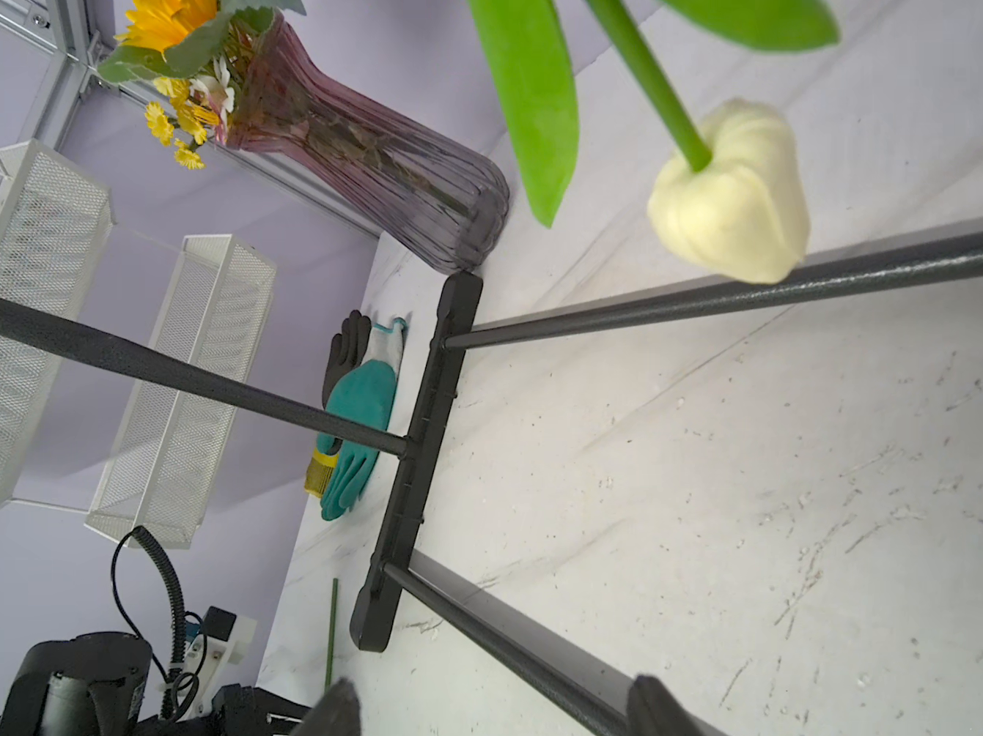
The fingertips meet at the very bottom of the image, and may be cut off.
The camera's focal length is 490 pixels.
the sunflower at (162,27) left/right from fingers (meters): 0.192 to the left
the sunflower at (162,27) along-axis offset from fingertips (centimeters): 28.6
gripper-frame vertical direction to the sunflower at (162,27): up
